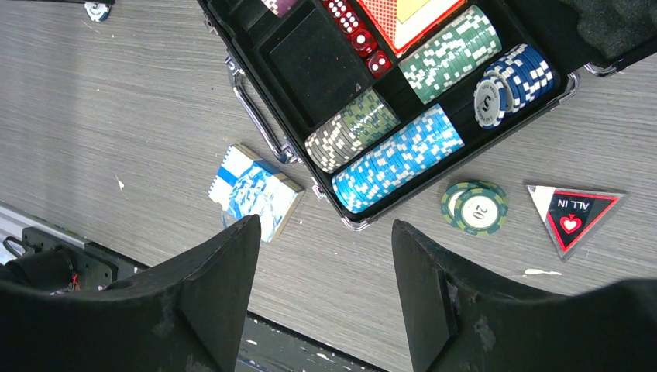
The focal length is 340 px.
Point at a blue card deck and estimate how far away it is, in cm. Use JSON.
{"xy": [256, 194], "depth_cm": 34.3}
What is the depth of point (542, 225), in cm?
27.9
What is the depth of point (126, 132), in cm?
43.2
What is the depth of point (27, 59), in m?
0.480
